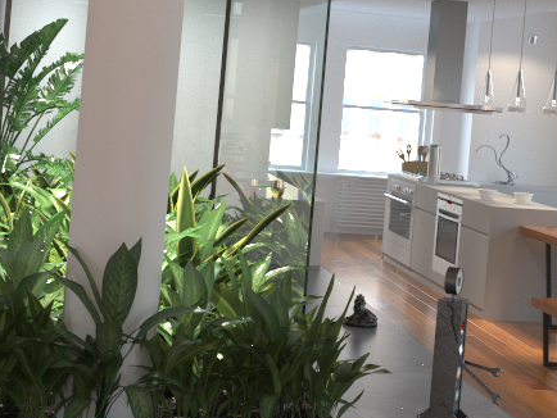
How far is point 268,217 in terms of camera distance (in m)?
5.02

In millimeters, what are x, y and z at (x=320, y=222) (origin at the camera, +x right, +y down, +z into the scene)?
(287, 89, 7826)

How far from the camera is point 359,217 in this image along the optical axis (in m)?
13.0

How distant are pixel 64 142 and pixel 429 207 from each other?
326cm

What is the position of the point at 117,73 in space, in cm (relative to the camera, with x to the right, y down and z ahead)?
(-54, -46, 386)

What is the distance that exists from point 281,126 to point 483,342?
8.61 ft

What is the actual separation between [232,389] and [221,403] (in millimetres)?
349

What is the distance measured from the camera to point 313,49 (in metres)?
4.96

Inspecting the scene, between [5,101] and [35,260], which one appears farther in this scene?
[5,101]

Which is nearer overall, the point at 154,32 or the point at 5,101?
the point at 154,32

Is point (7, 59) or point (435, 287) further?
point (435, 287)

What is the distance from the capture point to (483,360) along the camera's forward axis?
22.9ft

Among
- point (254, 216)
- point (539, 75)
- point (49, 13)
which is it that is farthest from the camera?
point (539, 75)

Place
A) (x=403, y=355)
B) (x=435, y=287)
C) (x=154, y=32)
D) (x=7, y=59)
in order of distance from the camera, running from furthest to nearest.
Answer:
(x=435, y=287) → (x=7, y=59) → (x=403, y=355) → (x=154, y=32)

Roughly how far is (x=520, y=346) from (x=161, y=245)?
4043mm

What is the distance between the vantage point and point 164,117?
3.95 m

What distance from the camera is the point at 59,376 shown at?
152 inches

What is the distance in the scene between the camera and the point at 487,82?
9.56 m

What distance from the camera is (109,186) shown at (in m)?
3.90

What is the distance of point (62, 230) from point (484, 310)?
11.8 feet

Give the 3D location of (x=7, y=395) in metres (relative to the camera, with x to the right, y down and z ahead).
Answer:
(-0.95, 0.65, 4.16)

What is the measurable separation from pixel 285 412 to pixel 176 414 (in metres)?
0.39

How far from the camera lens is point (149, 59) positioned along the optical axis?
3874mm
